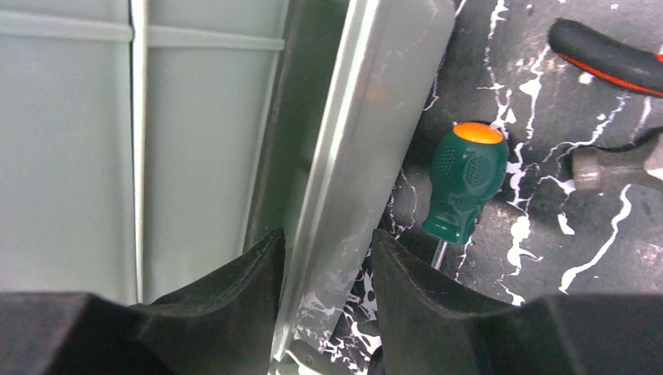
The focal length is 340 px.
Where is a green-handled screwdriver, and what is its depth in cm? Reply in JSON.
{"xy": [465, 183], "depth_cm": 15.4}
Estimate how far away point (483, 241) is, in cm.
18.8
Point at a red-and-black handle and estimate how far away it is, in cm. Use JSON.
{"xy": [606, 51], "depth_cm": 12.3}
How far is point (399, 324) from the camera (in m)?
0.07
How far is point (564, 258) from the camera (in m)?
0.17
